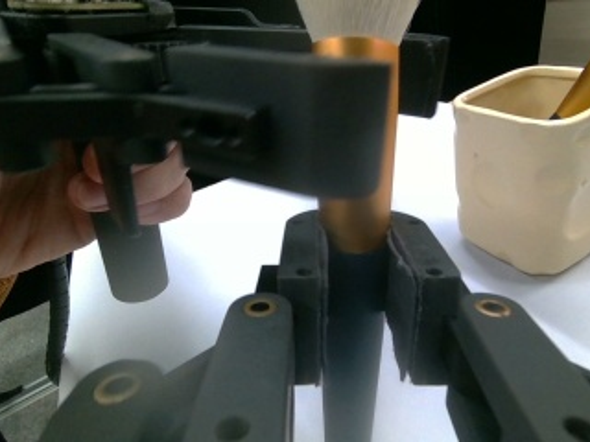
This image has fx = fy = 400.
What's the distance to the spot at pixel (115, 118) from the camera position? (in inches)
3
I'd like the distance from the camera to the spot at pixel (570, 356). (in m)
0.20
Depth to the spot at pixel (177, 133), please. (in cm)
7
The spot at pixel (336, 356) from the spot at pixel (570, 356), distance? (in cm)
18
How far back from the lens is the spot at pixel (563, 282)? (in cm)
24
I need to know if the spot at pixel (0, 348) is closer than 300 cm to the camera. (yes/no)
yes
